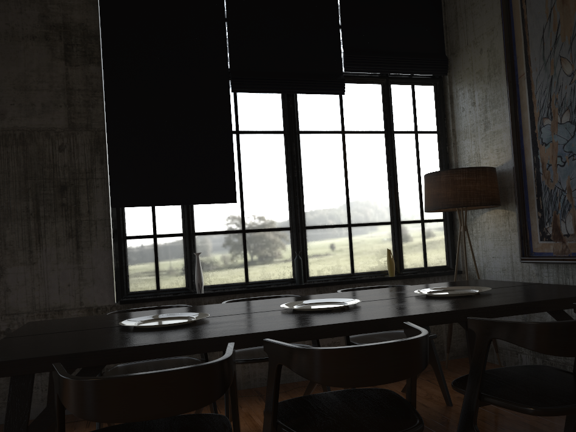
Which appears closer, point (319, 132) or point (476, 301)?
point (476, 301)

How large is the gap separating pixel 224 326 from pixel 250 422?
1805mm

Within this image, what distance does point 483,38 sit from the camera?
5.72 m

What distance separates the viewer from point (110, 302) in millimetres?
5095

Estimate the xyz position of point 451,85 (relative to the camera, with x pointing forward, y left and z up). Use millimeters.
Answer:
(6309, -1911, 1523)

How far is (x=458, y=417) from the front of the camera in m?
4.10

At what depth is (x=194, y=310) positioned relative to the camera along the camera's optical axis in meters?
3.82

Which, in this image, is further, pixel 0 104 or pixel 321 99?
pixel 321 99

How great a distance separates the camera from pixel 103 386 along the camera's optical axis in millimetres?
1894

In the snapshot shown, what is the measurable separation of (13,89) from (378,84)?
3741 mm

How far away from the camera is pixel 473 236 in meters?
6.03

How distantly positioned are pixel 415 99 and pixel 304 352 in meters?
4.72

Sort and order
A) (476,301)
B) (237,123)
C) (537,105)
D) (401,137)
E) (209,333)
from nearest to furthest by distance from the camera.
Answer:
(209,333), (476,301), (537,105), (237,123), (401,137)

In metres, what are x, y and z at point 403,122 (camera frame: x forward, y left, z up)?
(6.22, -1.33, 1.08)

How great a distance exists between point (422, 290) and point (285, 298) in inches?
42.1

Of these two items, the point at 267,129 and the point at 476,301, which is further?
the point at 267,129

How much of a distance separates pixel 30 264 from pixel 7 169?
2.90 ft

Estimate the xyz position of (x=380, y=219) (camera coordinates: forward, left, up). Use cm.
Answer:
(605, -104, -3)

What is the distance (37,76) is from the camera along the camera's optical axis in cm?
507

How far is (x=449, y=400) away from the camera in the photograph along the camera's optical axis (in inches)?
173

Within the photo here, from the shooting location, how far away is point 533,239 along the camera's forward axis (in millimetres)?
5034

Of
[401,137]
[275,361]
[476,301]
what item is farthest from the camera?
[401,137]

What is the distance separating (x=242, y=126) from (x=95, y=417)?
4.13 m
